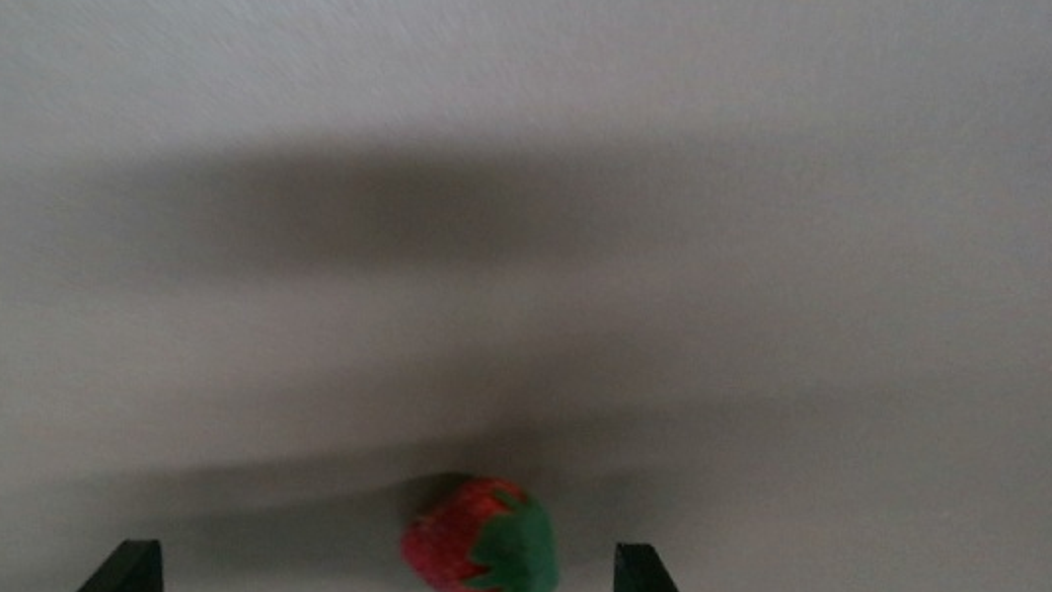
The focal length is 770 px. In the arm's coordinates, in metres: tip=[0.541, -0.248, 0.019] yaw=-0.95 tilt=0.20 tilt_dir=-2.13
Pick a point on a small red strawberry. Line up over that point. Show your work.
Small red strawberry: at (482, 547)
Going straight down, the gripper lands at: (388, 500)
Error right in the picture ≈ 0.021 m
Error up in the picture ≈ 0.000 m
Picture right, in the arm's axes = (cos(yaw), sin(yaw)) = (cos(-0.95), sin(-0.95)) = (0.582, -0.813)
Picture up, in the arm's axes = (-sin(yaw), cos(yaw)) = (0.813, 0.582)
Move = error right × picture right + error up × picture up = 0.021 × (0.582, -0.813) + 0.000 × (0.813, 0.582) = (0.012, -0.017) m
New position = tip + move = (0.541, -0.248) + (0.012, -0.017) = (0.553, -0.265) m
Distance to move = √(0.012² + (-0.017)²) = 0.021 m
Lined up before moving (within 0.02 m)? 0.021 ≥ 0.02, so no
